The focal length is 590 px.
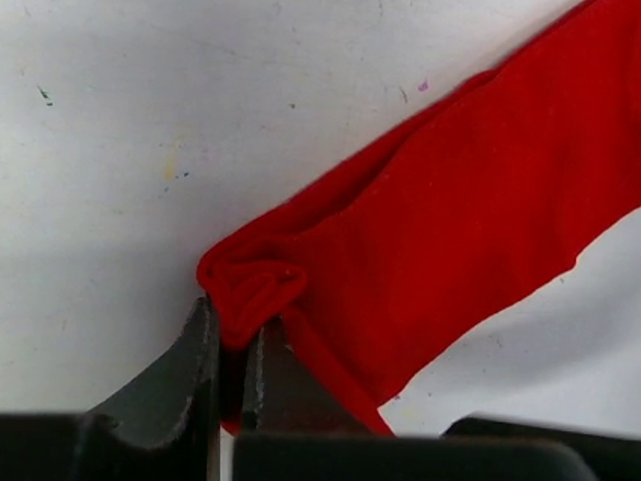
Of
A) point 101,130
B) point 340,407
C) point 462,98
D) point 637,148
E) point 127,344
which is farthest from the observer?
point 637,148

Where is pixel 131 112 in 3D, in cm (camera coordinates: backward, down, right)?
(-13.0, -2.9, -4.2)

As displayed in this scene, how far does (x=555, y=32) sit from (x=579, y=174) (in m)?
0.05

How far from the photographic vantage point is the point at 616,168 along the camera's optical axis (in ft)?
0.67

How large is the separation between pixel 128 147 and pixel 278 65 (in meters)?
0.04

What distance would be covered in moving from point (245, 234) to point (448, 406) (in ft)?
0.38

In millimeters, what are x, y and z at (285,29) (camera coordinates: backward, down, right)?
(-141, -50, -8)

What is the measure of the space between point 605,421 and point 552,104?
0.567ft

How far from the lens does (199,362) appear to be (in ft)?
0.33

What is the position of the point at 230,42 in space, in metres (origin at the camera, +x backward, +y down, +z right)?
(-0.135, -0.046, -0.021)

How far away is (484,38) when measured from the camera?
171mm

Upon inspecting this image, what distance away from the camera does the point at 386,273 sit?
17.3 cm

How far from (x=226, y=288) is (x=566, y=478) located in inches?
4.58

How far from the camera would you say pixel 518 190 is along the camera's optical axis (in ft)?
0.62

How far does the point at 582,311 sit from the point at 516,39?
4.69 inches

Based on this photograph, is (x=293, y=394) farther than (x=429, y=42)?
No

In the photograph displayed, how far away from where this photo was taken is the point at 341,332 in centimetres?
17.1

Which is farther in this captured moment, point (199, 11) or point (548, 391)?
point (548, 391)

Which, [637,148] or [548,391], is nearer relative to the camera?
[637,148]

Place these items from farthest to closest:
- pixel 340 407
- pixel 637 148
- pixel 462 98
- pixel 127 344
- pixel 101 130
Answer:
pixel 637 148 → pixel 462 98 → pixel 127 344 → pixel 101 130 → pixel 340 407

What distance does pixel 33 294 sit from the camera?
132mm

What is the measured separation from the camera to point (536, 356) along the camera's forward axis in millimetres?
239

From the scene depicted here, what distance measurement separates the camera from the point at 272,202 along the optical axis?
6.13 inches
